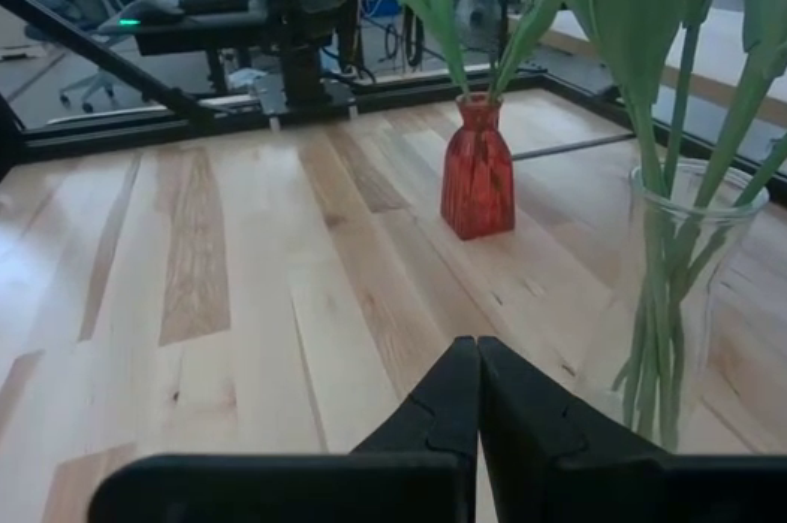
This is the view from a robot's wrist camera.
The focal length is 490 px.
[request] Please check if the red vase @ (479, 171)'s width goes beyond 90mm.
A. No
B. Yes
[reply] A. No
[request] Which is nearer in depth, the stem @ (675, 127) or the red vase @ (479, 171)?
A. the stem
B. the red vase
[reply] A. the stem
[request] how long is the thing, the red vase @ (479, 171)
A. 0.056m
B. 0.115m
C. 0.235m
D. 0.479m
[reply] B. 0.115m
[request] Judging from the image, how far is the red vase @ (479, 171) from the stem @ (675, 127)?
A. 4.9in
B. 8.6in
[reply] B. 8.6in
